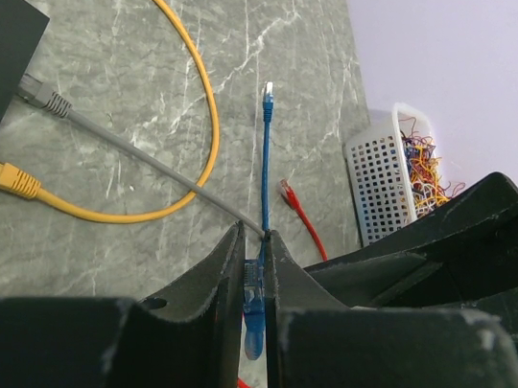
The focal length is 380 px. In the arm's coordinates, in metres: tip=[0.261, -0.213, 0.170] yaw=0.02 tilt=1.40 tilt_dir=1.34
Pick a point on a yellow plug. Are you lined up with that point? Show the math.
Yellow plug: pixel (3, 176)
Where the gripper would land if it went straight down: (59, 270)
Gap right in the picture ~ -0.048 m
Gap up in the picture ~ 0.043 m
Picture right, in the arm's axes = (cos(yaw), sin(yaw)) = (cos(0.02), sin(0.02)) = (1.000, 0.020)
Picture up, in the arm's axes = (-sin(yaw), cos(yaw)) = (-0.020, 1.000)
Move = gap right * picture right + gap up * picture up = -0.048 * (1.000, 0.020) + 0.043 * (-0.020, 1.000) = (-0.049, 0.042) m
New position = tip + move = (0.261, -0.213) + (-0.049, 0.042) = (0.212, -0.171) m
Distance to move = sqrt((-0.049)**2 + 0.042**2) = 0.065 m
Lined up (within 0.02 m)? 0.065 >= 0.02, so no
